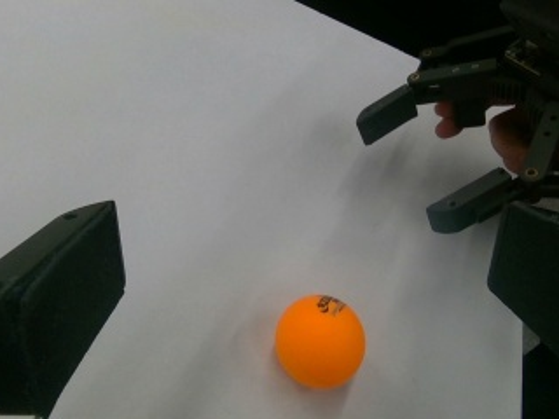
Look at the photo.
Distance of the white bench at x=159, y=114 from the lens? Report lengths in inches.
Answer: 10.3in
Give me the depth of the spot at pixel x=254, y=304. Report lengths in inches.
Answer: 7.7in
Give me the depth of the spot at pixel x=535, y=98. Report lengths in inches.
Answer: 8.1in
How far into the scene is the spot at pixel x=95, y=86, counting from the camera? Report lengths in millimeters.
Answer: 260mm
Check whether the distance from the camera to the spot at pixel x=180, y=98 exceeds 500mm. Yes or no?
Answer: no
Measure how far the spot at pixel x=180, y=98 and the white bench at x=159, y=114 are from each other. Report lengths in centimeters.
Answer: 2.4cm
